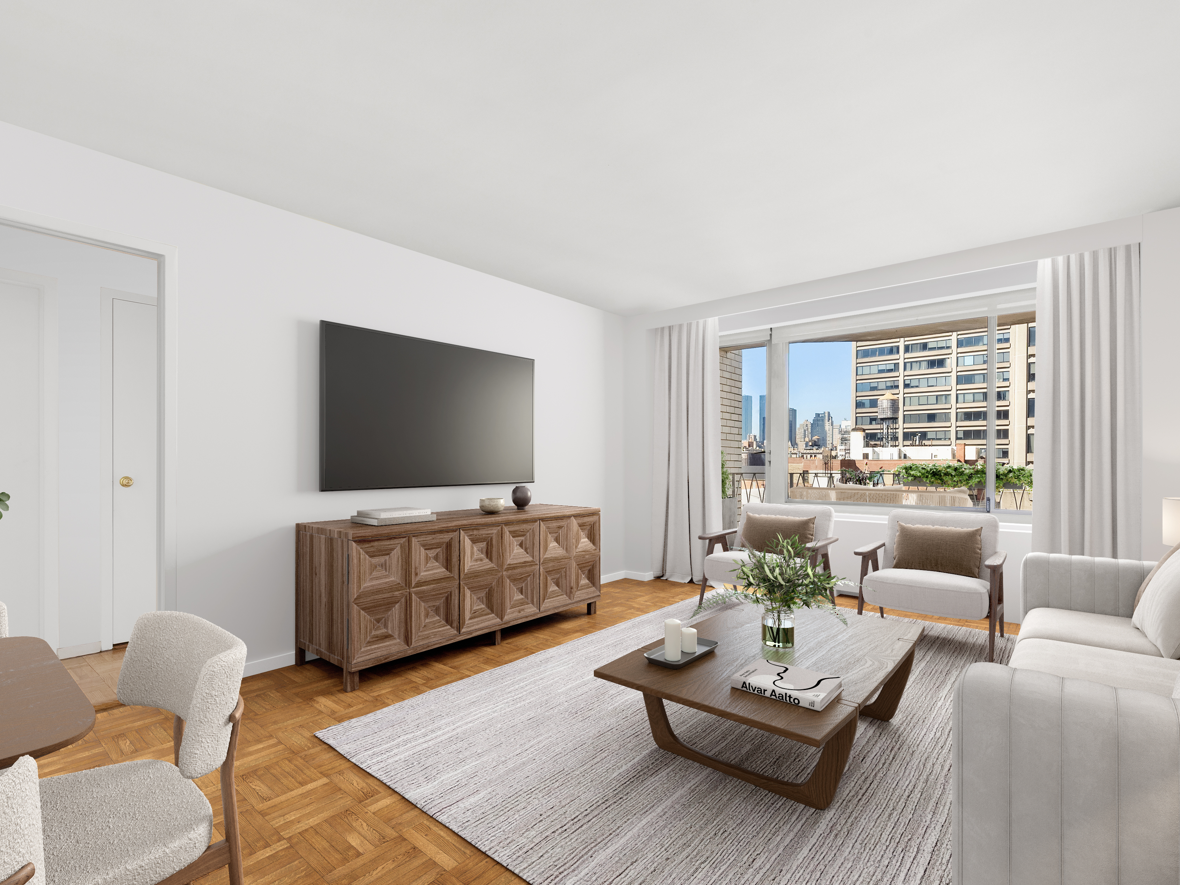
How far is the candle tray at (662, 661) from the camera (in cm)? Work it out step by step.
Endpoints: (644, 656), (718, 642)
True span ≈ 29.9 cm
Span in the image = sqrt((718 - 644)^2 + (656 - 642)^2) = 75 px
Focal length ≈ 630 px
Distance = focal length * true span / span in the image = 630 * 29.9 / 75 = 251.2 cm
